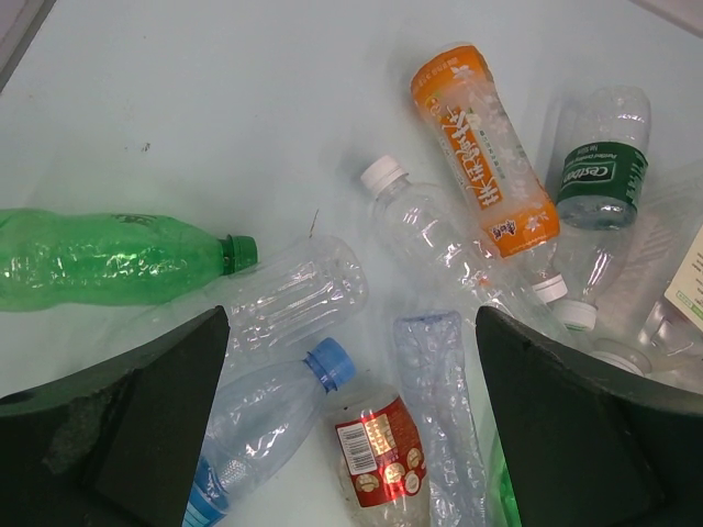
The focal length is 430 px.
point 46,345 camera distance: 28.2 centimetres
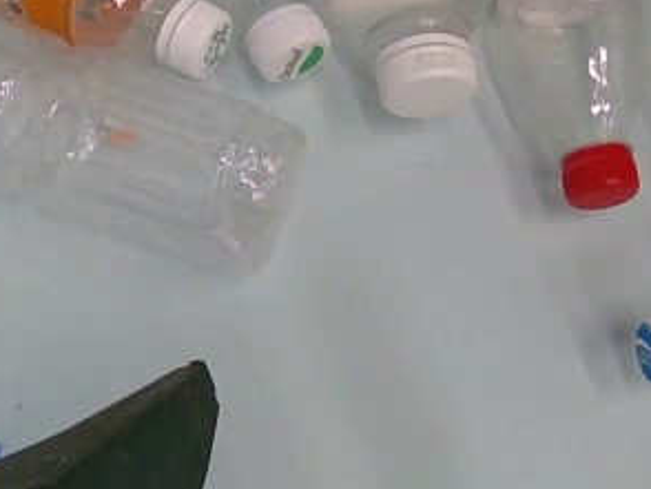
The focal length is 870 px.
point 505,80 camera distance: 38.4 centimetres
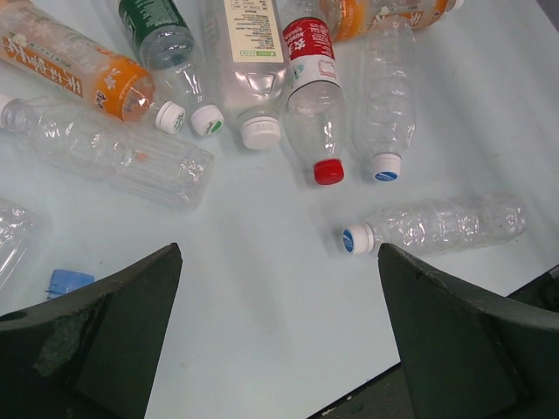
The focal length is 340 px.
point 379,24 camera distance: 43.5 centimetres
